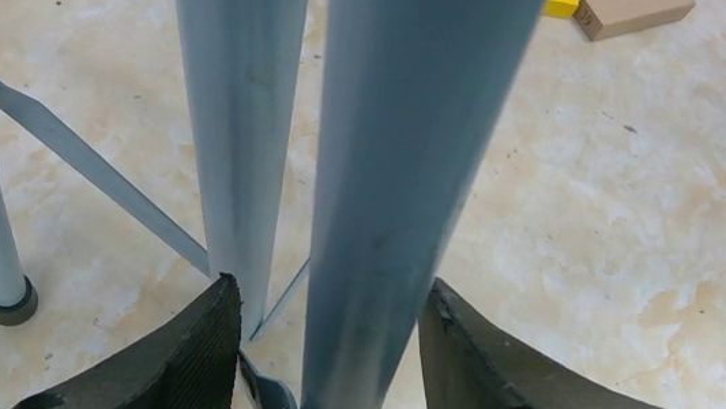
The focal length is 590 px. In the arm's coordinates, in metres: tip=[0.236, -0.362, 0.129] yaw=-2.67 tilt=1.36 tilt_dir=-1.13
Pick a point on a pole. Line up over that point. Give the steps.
Pole: at (431, 21)
Going straight down, the gripper lands at: (299, 386)
Gap right in the picture ≈ -0.002 m
Gap up in the picture ≈ -0.009 m, ignoring height (the point only appears above the landing spot because of the viewpoint)
Picture right, in the arm's axes = (cos(yaw), sin(yaw)) = (cos(-2.67), sin(-2.67)) = (-0.891, -0.454)
Picture up, in the arm's axes = (-sin(yaw), cos(yaw)) = (0.454, -0.891)
Move = gap right * picture right + gap up * picture up = -0.002 * (-0.891, -0.454) + (-0.009) * (0.454, -0.891) = (-0.002, 0.009) m
Goal = tip + move = (0.236, -0.362) + (-0.002, 0.009) = (0.234, -0.353) m
Distance to move = sqrt((-0.002)^2 + 0.009^2) = 0.009 m
Lined up before moving (within 0.02 m)? 0.009 < 0.02, so yes
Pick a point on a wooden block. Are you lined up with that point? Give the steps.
Wooden block: at (628, 10)
Going straight down, the gripper lands at: (299, 386)
Gap right in the picture ≈ 0.194 m
Gap up in the picture ≈ 0.226 m
Picture right, in the arm's axes = (cos(yaw), sin(yaw)) = (cos(-2.67), sin(-2.67)) = (-0.891, -0.454)
Picture up, in the arm's axes = (-sin(yaw), cos(yaw)) = (0.454, -0.891)
Move = gap right * picture right + gap up * picture up = 0.194 * (-0.891, -0.454) + 0.226 * (0.454, -0.891) = (-0.070, -0.289) m
Goal = tip + move = (0.236, -0.362) + (-0.070, -0.289) = (0.166, -0.651) m
Distance to move = sqrt((-0.070)^2 + (-0.289)^2) = 0.297 m
Lined up (within 0.02 m)? 0.297 >= 0.02, so no
